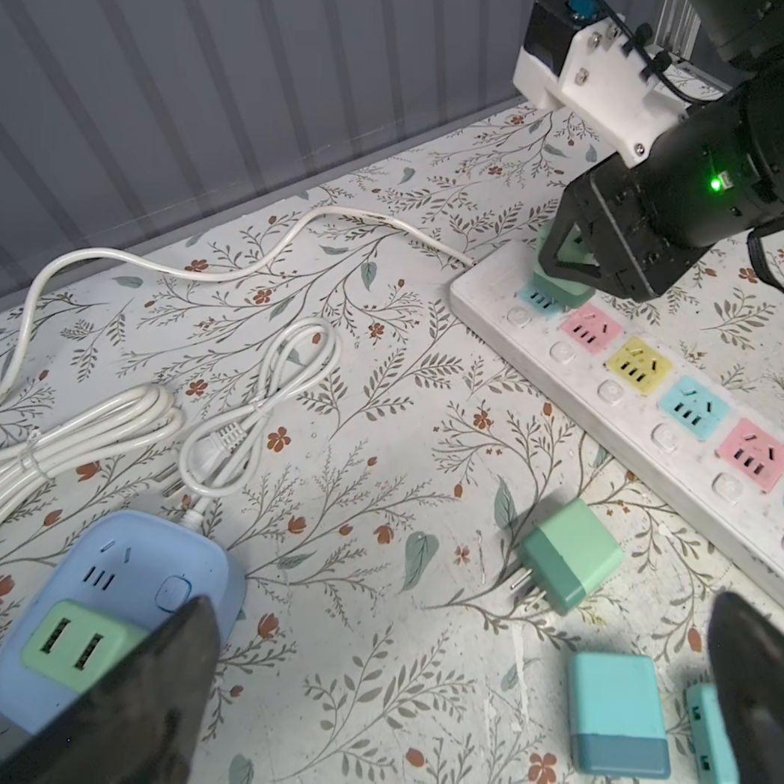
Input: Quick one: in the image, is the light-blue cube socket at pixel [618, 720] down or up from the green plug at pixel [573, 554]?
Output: down
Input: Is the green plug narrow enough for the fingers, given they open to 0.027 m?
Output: no
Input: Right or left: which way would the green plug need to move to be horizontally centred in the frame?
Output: left
